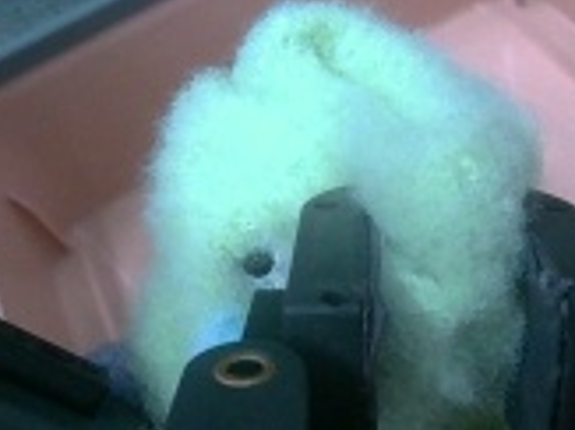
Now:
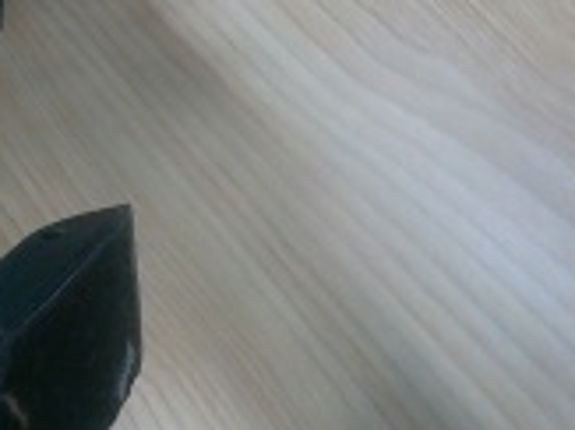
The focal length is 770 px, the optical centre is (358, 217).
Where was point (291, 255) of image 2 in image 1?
out of view
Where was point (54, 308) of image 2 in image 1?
on the gripper
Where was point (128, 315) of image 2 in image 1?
on the gripper
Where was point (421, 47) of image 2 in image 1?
out of view
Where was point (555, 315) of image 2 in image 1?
out of view
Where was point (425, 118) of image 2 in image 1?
out of view
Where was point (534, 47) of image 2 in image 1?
out of view
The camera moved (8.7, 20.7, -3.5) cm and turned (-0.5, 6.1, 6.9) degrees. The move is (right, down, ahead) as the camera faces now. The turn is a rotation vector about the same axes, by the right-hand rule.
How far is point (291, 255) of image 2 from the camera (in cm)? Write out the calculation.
In image 1: out of view, so can't triangulate
Estimated depth ≈ 19.1 cm
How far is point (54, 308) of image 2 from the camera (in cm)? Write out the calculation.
In image 1: it moves with the camera, so can't triangulate
Estimated depth ≈ 7.3 cm
